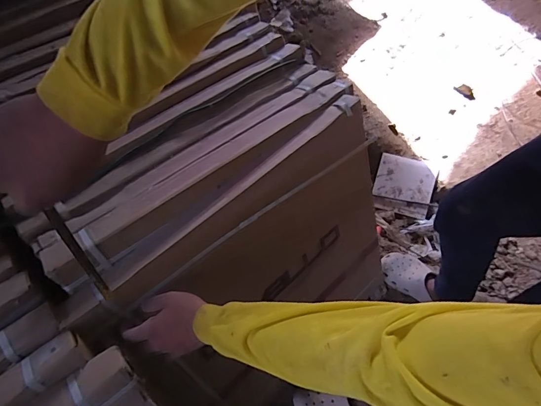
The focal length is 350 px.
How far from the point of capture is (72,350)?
0.457 m

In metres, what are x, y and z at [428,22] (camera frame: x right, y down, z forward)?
(0.787, -0.896, 1.763)

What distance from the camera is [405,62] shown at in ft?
5.196

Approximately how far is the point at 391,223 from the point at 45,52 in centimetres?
116.2

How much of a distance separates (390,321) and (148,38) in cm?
29.4

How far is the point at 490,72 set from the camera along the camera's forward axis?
5.139 feet

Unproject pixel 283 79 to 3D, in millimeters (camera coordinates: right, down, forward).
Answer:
(27, -250, 719)

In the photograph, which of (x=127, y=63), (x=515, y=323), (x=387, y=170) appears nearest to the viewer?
(x=515, y=323)

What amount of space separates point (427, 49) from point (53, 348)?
1.790m

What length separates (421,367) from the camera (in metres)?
0.262

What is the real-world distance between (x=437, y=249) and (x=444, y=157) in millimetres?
360

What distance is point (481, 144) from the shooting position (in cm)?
138.5

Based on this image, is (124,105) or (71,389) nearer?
(124,105)

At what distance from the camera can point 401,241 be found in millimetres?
1304

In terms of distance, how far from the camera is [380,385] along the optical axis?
11.06 inches

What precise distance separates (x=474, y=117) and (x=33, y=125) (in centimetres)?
157.1

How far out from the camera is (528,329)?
0.703ft

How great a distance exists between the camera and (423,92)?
1494mm

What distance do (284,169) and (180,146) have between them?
0.184m

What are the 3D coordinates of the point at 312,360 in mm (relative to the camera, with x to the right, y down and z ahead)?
(39, 146, 329)

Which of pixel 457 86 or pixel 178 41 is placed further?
pixel 457 86

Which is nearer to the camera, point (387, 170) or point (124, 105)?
point (124, 105)

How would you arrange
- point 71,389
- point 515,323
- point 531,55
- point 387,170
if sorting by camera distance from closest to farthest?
point 515,323, point 71,389, point 387,170, point 531,55
